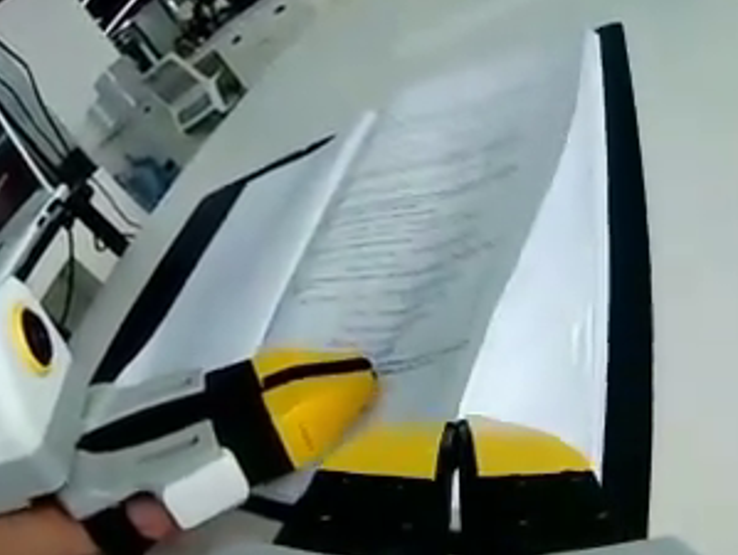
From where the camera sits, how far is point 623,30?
11.04 inches

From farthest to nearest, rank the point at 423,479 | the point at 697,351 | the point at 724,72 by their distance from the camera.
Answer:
the point at 724,72 → the point at 697,351 → the point at 423,479

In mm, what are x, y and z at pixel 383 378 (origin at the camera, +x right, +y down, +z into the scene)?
(5, 41, 208)

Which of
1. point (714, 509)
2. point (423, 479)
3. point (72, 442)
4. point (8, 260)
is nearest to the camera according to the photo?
point (423, 479)

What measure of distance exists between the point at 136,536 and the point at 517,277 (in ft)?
0.572

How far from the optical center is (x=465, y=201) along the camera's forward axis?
10.01 inches

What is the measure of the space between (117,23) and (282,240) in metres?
5.678

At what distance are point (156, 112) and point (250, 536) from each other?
3.633 meters

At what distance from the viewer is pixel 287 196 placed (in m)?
0.422

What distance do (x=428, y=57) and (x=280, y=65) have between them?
1.807ft

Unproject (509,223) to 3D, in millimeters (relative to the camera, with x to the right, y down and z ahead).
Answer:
(62, -23, 223)

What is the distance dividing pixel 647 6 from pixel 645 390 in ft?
0.923

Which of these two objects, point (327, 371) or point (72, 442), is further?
point (327, 371)

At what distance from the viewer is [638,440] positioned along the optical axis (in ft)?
0.444

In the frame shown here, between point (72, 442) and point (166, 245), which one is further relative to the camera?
point (166, 245)

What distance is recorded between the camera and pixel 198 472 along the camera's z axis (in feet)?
0.540

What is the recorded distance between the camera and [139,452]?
6.86 inches

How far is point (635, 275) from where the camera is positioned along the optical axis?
172 mm

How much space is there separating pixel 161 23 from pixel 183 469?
578.1cm

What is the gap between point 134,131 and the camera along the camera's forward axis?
3.580m

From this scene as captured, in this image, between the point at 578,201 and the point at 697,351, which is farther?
the point at 578,201

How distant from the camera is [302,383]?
20.3 cm

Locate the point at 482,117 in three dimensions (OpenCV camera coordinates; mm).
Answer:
(68, -96, 298)
